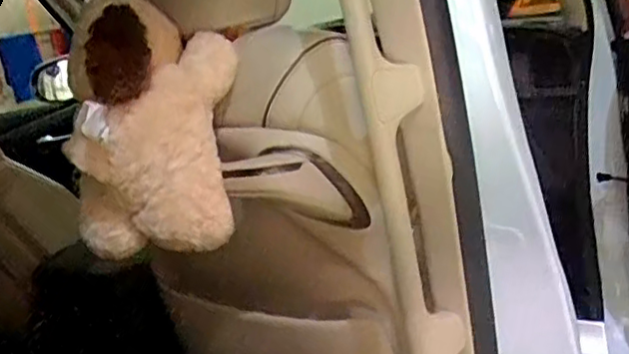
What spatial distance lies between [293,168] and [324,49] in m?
0.138

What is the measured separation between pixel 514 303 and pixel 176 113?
450 mm

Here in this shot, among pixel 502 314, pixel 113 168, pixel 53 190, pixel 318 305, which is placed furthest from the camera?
pixel 53 190

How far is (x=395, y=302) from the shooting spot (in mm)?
788

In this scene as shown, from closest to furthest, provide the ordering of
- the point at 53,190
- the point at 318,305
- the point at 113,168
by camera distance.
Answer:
1. the point at 113,168
2. the point at 318,305
3. the point at 53,190

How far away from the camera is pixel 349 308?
2.960 ft

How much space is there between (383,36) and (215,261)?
433 mm

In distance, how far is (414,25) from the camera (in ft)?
2.011

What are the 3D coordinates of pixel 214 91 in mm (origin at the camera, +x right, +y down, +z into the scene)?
(-114, -98, 711)

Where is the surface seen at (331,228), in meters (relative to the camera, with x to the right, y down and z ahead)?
(0.022, 0.065, 0.784)

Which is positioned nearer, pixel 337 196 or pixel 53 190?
pixel 337 196

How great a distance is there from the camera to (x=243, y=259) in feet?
2.913

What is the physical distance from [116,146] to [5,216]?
69.5cm

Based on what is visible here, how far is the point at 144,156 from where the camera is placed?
2.212ft

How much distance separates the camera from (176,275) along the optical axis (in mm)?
974

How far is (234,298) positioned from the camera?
958mm

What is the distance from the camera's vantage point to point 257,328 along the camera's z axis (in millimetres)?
924

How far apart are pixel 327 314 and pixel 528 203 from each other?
344 millimetres

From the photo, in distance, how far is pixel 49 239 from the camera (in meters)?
1.266

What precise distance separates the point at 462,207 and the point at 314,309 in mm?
320

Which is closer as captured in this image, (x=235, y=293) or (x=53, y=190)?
(x=235, y=293)

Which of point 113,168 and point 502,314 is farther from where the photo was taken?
point 502,314

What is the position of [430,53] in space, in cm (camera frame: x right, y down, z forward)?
(11.8, -12.6, 63.5)
